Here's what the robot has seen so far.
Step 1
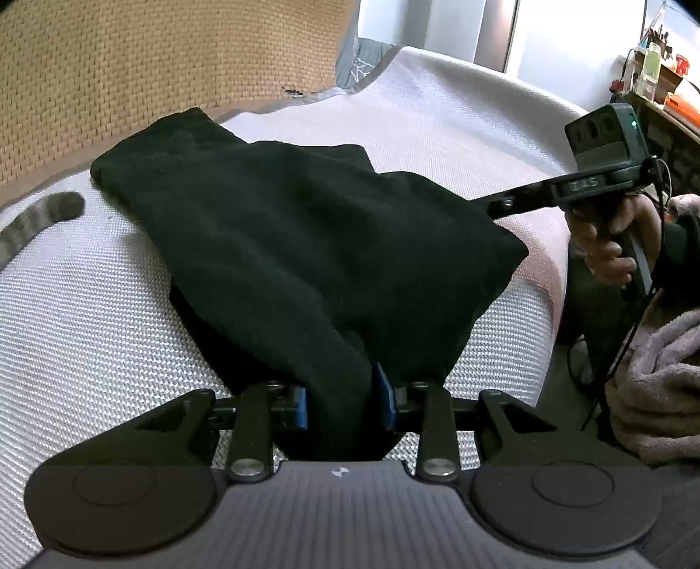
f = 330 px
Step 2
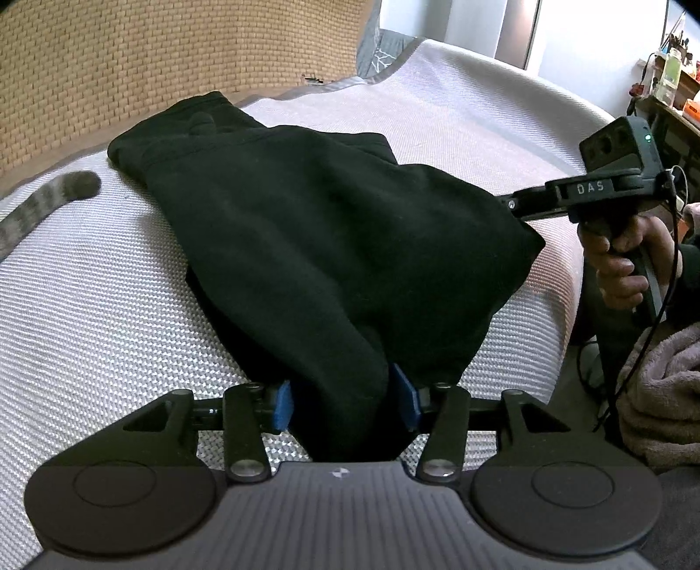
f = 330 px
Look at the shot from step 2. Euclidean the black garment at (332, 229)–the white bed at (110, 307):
15 centimetres
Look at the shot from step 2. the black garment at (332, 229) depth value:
17 centimetres
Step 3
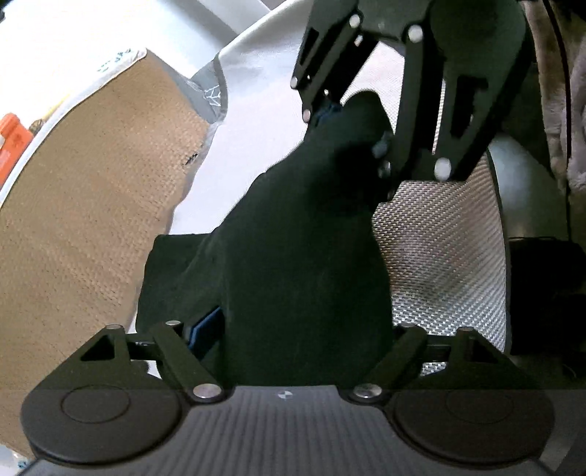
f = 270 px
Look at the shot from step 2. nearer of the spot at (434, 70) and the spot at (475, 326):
the spot at (475, 326)
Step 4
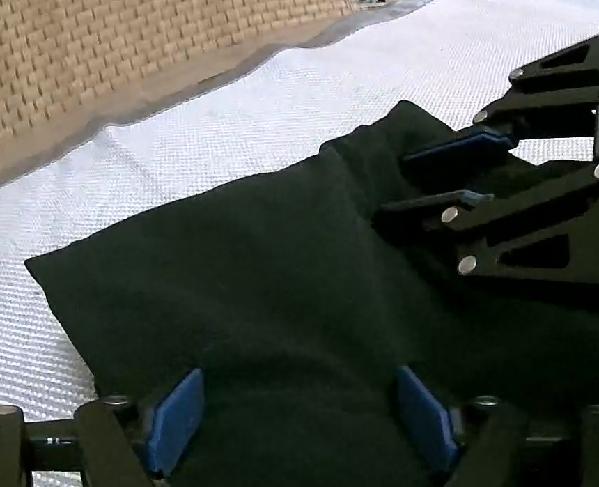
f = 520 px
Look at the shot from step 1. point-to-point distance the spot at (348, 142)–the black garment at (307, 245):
31 centimetres
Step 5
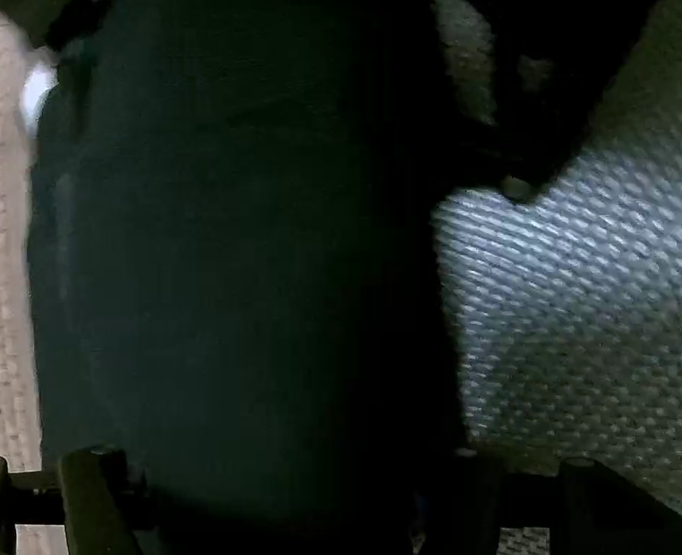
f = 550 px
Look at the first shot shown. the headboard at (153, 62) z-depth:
35 centimetres
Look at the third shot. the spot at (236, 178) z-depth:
43 centimetres
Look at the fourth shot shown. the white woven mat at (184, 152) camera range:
36 centimetres
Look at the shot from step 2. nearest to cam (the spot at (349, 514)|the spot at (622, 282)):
the spot at (349, 514)
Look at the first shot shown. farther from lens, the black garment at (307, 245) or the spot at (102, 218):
the spot at (102, 218)
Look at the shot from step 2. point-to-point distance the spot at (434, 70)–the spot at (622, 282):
64 centimetres
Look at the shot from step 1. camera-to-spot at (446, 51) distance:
82 centimetres
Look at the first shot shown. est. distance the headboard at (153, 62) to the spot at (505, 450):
60 centimetres
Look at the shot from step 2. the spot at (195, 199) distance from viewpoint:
16 centimetres
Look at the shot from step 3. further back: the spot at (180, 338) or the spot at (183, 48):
the spot at (183, 48)
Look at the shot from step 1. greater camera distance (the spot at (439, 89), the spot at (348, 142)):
the spot at (439, 89)
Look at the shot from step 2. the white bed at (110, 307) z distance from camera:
16 centimetres
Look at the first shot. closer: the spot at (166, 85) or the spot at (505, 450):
the spot at (505, 450)
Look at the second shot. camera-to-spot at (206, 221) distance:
15 centimetres
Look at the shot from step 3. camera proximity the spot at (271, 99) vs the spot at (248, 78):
the spot at (271, 99)
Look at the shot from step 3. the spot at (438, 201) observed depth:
18 centimetres
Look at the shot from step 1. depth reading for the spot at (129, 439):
6 centimetres
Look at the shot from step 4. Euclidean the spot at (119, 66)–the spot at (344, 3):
26 centimetres
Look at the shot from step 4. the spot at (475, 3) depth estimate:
53 centimetres
